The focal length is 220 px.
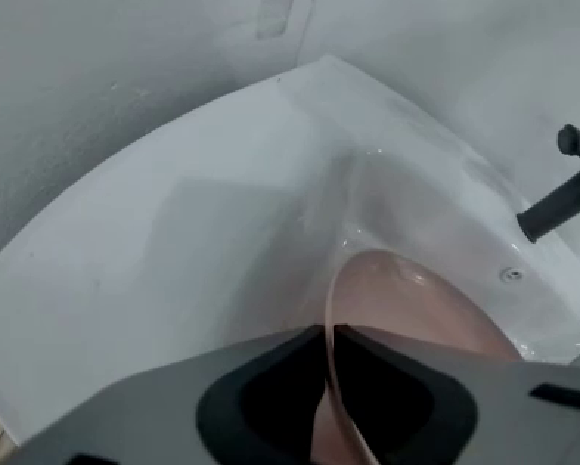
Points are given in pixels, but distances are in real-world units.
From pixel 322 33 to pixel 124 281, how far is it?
35.2 cm

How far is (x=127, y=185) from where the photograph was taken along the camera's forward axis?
102 mm

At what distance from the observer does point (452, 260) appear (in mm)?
229

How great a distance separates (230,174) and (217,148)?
0.070 feet

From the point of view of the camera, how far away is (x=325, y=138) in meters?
0.169

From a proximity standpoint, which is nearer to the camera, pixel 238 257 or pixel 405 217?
pixel 238 257

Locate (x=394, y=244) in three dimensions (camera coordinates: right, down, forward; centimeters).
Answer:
(12.8, 1.6, 25.4)

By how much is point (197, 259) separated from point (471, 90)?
0.341 m

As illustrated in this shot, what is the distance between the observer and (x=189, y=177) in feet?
0.382

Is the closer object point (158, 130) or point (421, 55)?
point (158, 130)

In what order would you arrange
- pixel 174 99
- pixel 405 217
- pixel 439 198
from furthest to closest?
pixel 405 217 > pixel 439 198 > pixel 174 99

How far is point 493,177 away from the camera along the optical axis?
0.222 meters

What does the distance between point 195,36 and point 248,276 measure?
19.6cm

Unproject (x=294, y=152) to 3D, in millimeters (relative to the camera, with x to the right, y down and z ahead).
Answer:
(2, -56, 152)

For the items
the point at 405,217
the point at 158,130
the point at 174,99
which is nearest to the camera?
the point at 158,130

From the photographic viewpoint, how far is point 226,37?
0.168 m

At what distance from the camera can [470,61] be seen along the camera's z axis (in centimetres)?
17.1

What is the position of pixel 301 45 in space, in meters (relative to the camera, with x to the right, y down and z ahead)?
(0.009, -0.274, 0.264)

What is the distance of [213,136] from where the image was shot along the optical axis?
0.435 ft

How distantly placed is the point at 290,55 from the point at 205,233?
297mm

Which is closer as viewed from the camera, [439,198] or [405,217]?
[439,198]

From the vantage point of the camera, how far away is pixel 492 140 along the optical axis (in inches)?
8.37

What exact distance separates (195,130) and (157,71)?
0.078m
